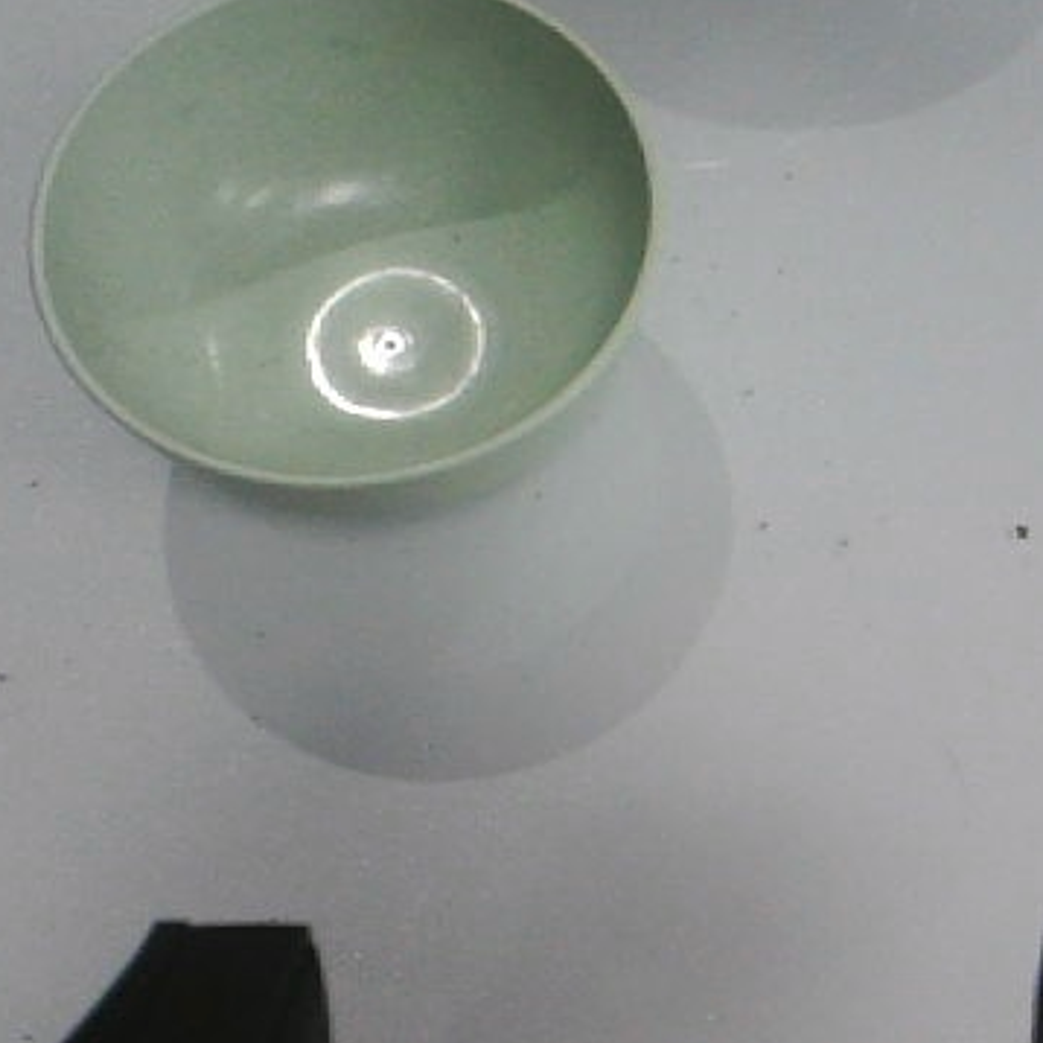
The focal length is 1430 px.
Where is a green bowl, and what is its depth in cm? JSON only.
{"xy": [348, 219], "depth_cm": 38.3}
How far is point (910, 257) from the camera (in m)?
0.378
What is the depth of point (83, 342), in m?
0.307
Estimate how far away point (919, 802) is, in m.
0.324
